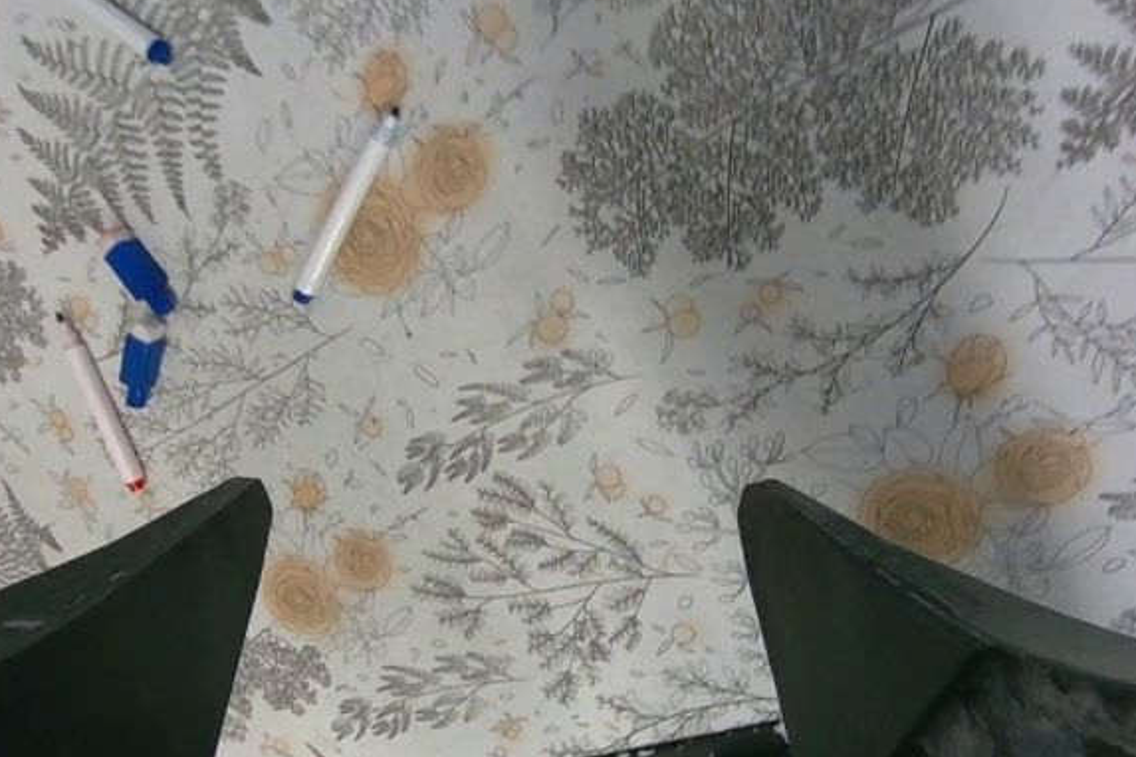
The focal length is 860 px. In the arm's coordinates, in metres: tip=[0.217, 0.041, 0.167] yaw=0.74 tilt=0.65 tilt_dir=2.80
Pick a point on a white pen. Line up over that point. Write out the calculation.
White pen: pixel (373, 153)
Going straight down, the gripper lands at: (667, 307)
Offset right in the image: about -0.106 m
Offset up in the image: about 0.051 m
Image right, in the arm's axes = (cos(yaw), sin(yaw)) = (cos(0.74), sin(0.74)) = (0.738, 0.674)
Image up, in the arm's axes = (-sin(yaw), cos(yaw)) = (-0.674, 0.738)
Move = offset right * image right + offset up * image up = -0.106 * (0.738, 0.674) + 0.051 * (-0.674, 0.738) = (-0.113, -0.034) m
Goal = tip + move = (0.217, 0.041) + (-0.113, -0.034) = (0.104, 0.007) m
Length of the move = sqrt((-0.113)^2 + (-0.034)^2) = 0.118 m
Lined up already (within 0.02 m)? 0.118 >= 0.02, so no
